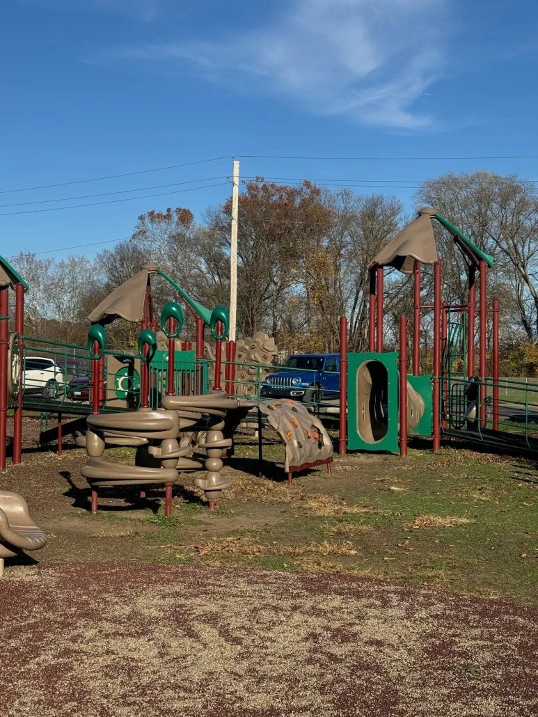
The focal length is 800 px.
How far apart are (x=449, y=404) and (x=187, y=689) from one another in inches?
460

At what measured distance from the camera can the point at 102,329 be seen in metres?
9.02

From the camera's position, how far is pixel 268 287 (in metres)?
43.8

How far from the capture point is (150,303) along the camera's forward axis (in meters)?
14.9

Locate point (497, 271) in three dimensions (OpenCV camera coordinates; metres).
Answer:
(12.81, -4.89, 44.56)

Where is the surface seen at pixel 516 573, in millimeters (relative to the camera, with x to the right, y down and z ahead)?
(1945, 1685, 6250)

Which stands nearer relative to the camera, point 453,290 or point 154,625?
point 154,625

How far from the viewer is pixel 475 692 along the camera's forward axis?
3.84m

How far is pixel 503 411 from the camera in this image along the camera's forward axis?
28172 mm

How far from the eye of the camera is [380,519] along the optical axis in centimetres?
827

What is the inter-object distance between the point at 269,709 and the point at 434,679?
905 mm

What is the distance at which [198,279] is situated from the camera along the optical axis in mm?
44656

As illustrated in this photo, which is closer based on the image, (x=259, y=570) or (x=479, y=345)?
(x=259, y=570)

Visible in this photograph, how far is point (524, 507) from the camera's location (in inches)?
356

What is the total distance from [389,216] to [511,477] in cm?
3484

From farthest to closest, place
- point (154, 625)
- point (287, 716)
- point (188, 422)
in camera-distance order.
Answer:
point (188, 422)
point (154, 625)
point (287, 716)

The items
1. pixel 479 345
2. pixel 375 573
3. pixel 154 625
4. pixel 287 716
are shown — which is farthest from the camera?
pixel 479 345

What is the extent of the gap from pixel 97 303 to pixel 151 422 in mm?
38702

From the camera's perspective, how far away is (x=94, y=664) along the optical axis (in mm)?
4102

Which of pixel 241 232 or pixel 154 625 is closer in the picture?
pixel 154 625

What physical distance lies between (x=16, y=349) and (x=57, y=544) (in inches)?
222

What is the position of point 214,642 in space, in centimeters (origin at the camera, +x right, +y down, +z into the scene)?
(-30, 159, 446)

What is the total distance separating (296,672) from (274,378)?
830 inches
